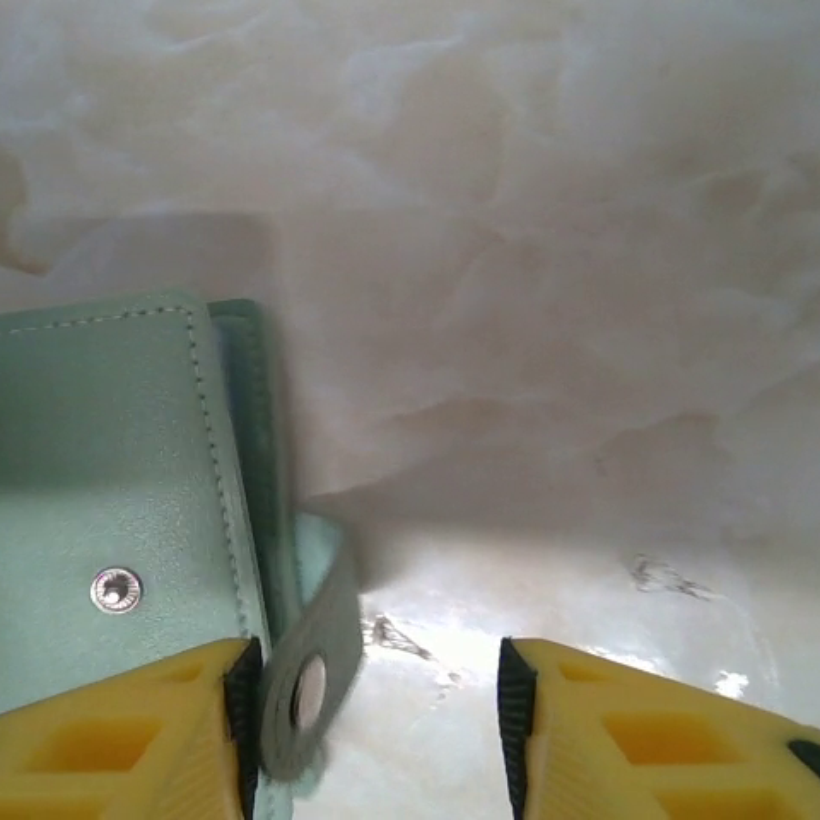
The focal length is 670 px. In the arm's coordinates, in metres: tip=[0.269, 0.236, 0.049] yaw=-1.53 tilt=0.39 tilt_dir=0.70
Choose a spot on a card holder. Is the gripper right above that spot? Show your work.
Card holder: pixel (53, 462)
Spot straight below the gripper: (430, 569)
Error right in the image ≈ -0.059 m
Error up in the image ≈ 0.024 m
Image right, in the arm's axes = (cos(yaw), sin(yaw)) = (cos(-1.53), sin(-1.53)) = (0.041, -0.999)
Image up, in the arm's axes = (-sin(yaw), cos(yaw)) = (0.999, 0.041)
Move = error right × image right + error up × image up = -0.059 × (0.041, -0.999) + 0.024 × (0.999, 0.041) = (0.022, 0.060) m
New position = tip + move = (0.269, 0.236) + (0.022, 0.060) = (0.291, 0.296) m
Length of the move = √(0.022² + 0.060²) = 0.064 m
Lined up (within 0.02 m)? 0.064 ≥ 0.02, so no
